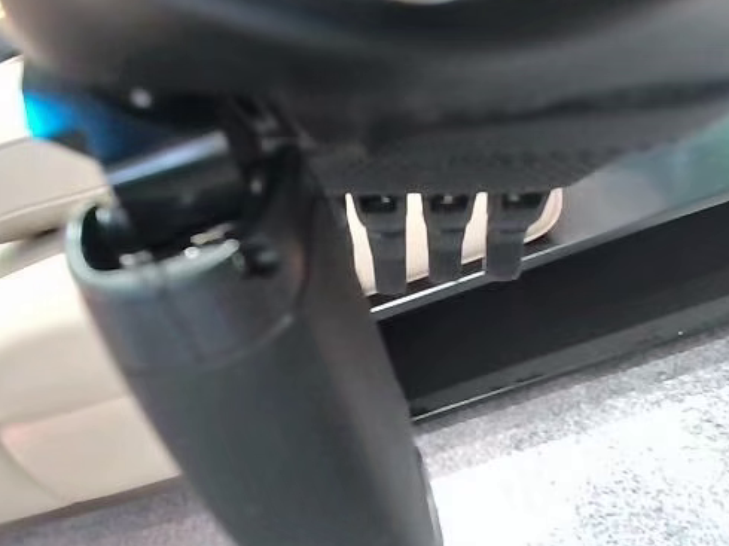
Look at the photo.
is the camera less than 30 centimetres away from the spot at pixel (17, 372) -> No
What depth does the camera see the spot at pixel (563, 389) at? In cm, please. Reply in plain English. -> From the viewpoint of this photo, the spot at pixel (563, 389) is 55.7 centimetres away.
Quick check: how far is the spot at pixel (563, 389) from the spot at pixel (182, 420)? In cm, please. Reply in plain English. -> The spot at pixel (563, 389) and the spot at pixel (182, 420) are 58.5 centimetres apart.
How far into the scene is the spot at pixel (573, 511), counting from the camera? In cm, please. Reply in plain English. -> From where the picture was taken, the spot at pixel (573, 511) is about 42.3 centimetres away.
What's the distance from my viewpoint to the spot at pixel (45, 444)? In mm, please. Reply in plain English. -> The spot at pixel (45, 444) lies at roughly 515 millimetres from the camera.
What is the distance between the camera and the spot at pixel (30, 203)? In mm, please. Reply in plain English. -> In this image, the depth of the spot at pixel (30, 203) is roughly 487 millimetres.
